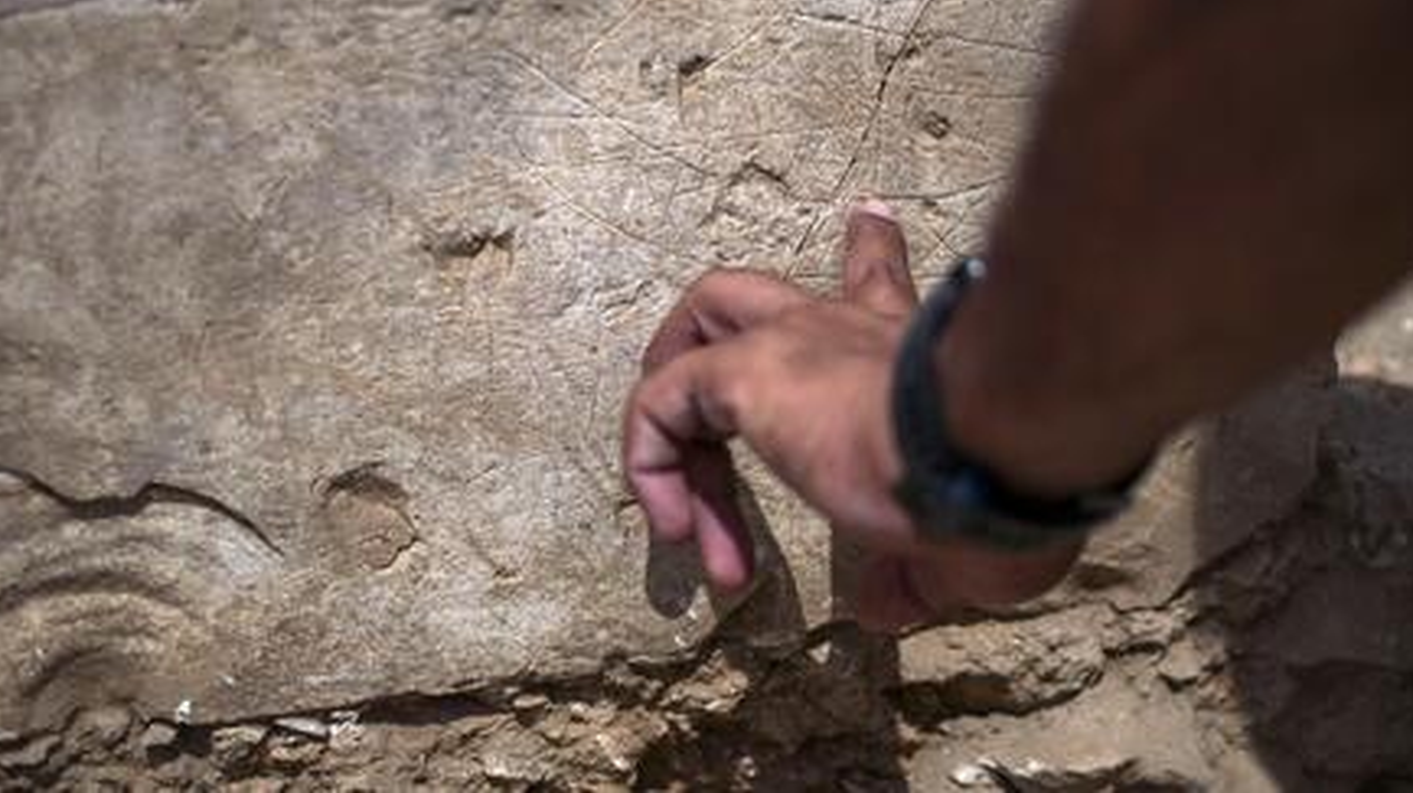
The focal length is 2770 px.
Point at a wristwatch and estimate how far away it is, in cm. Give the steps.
Position in the image: (967, 478)
Edges: (902, 344), (1039, 546)
Apparent size = √((1039 - 902)² + (546 - 344)²) = 244 px
Real size ≈ 6.5 cm
Distance = focal length · real size / apparent size = 2770 · 6.5 / 244 = 73.8 cm
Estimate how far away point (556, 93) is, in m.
1.002
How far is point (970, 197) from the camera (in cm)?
102.0
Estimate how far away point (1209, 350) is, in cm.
67.2
